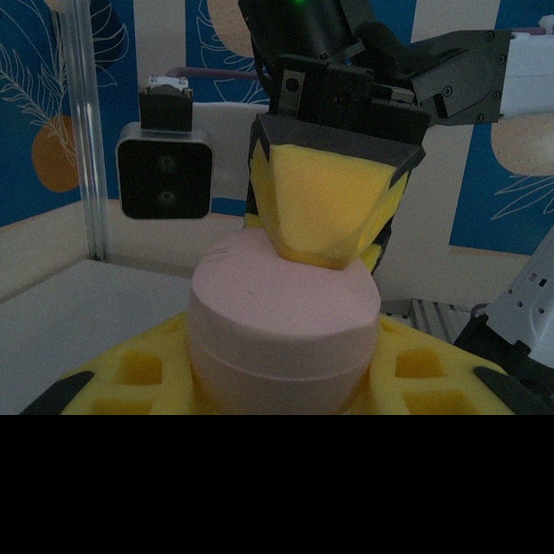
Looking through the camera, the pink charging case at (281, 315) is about 0.058 m away.
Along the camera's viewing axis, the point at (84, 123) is 0.734 m out.
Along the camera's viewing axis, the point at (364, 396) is 0.061 m out.
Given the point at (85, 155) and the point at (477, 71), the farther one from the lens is the point at (85, 155).
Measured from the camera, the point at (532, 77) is 0.222 m away.
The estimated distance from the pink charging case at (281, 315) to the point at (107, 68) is 0.810 m.
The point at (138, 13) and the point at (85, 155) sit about 0.321 m from each other.
